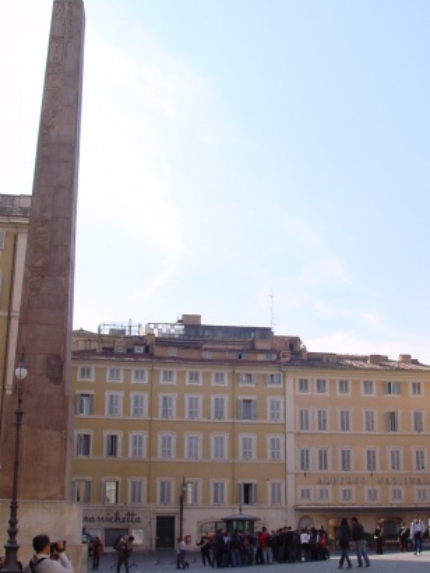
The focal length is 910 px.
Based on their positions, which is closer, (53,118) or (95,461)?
(53,118)

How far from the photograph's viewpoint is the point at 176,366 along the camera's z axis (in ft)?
184

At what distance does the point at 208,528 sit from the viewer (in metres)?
53.3

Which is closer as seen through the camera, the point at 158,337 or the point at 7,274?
the point at 7,274

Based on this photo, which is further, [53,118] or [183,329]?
[183,329]

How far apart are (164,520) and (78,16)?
36874 mm

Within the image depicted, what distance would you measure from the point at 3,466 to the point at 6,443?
18.3 inches

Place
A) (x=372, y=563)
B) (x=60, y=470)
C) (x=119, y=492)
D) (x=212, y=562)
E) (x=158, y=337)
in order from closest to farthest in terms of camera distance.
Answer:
(x=60, y=470) → (x=372, y=563) → (x=212, y=562) → (x=119, y=492) → (x=158, y=337)

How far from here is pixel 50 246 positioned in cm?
2032

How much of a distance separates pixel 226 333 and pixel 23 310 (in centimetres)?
4877

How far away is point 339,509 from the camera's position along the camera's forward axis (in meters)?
54.7

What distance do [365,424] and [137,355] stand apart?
14976 mm

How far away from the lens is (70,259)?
20.4m

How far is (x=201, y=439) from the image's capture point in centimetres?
5503

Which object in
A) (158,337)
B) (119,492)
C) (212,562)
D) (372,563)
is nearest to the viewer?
(372,563)

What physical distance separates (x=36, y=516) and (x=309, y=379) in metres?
39.8

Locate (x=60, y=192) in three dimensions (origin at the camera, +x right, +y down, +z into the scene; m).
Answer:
(-3.47, -2.12, 20.75)

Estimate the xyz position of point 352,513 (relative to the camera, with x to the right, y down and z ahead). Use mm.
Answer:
(8436, 13925, 55446)

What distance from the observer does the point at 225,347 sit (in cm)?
6204

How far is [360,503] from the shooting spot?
55.4 m

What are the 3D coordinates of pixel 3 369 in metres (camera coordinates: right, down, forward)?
(-8.04, 3.17, 34.89)

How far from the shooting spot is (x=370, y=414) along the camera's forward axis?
5753 cm

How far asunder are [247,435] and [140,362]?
26.0 ft
